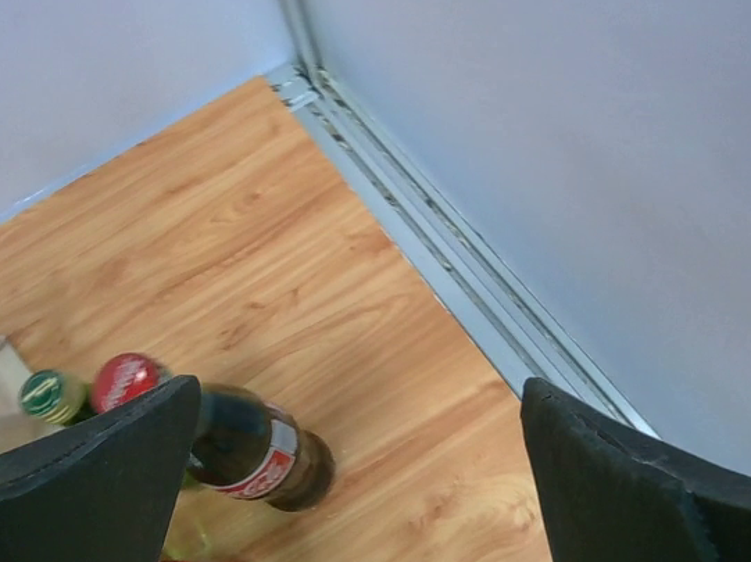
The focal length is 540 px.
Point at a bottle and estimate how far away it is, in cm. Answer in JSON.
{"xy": [54, 397], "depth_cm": 27.5}
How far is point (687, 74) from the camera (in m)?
0.23
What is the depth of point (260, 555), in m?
0.41
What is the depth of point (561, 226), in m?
0.39
